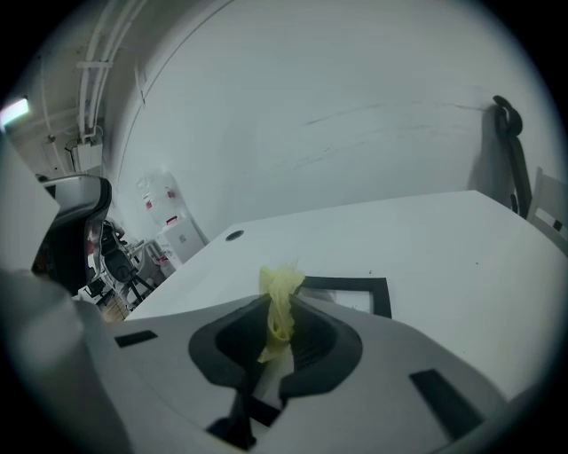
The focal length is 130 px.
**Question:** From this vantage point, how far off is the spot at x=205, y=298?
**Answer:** 20.5 cm

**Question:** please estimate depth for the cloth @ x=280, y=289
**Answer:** 10.1 cm

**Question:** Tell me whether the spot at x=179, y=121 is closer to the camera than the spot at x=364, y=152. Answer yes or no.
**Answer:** No

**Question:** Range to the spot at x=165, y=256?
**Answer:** 142.6 cm

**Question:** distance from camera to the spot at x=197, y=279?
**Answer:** 26.6 cm

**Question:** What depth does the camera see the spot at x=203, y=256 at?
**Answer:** 36.7 cm

